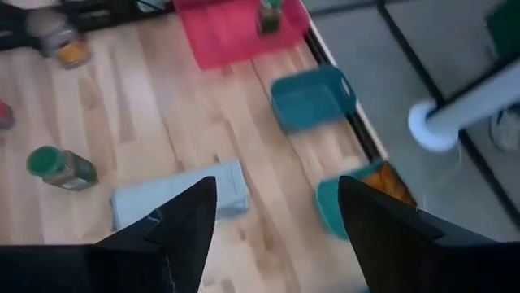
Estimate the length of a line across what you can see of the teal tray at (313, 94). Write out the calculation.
True size ~ 10.7 cm
Edges: (304, 72), (320, 124)
Size in the image = sqrt((320 - 304)**2 + (124 - 72)**2) = 54 px
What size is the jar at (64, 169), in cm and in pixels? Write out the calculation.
True size ~ 10.8 cm
Edges: (27, 158), (97, 179)
Size in the image = sqrt((97 - 27)**2 + (179 - 158)**2) = 73 px
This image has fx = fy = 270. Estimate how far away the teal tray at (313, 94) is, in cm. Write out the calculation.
Depth = focal length * true size / size in the image = 270 * 10.7 / 54 = 53.5 cm
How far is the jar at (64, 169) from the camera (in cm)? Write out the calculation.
Depth = focal length * true size / size in the image = 270 * 10.8 / 73 = 39.9 cm
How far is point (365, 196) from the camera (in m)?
0.085
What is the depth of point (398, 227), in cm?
6.9
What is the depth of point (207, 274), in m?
0.428
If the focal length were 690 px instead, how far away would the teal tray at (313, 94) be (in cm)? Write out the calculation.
Depth = focal length * true size / size in the image = 690 * 10.7 / 54 = 136.7 cm
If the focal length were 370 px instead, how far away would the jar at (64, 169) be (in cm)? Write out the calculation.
Depth = focal length * true size / size in the image = 370 * 10.8 / 73 = 54.7 cm
